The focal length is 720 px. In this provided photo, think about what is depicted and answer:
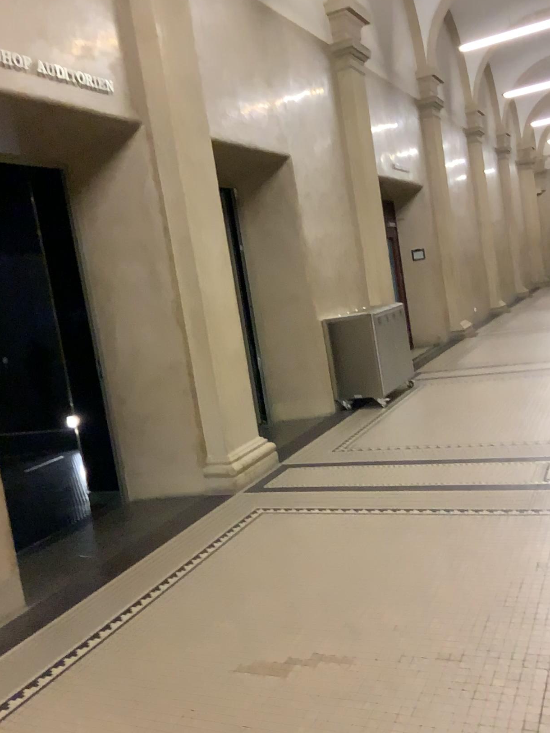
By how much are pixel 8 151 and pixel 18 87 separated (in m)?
0.56

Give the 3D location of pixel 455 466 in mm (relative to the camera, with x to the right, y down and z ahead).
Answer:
(1204, 665, 4861)

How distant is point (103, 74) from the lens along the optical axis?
15.7 ft

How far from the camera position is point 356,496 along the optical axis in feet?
15.4

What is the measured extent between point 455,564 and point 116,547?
82.0 inches

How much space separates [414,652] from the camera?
2.73 m

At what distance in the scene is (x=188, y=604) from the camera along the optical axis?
345 centimetres

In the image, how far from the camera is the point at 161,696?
270 centimetres

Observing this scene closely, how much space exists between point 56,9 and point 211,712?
13.2 feet

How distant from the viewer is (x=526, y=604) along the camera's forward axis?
296 centimetres

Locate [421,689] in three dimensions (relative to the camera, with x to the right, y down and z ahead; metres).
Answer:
(0.50, 1.10, 2.49)

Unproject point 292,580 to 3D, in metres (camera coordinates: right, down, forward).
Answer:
(0.09, 1.05, 3.55)

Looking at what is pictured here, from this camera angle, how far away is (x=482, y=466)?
15.6 feet

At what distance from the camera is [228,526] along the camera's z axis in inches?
177

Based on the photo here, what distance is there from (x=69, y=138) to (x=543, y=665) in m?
4.09

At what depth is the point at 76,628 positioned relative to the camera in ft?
11.1
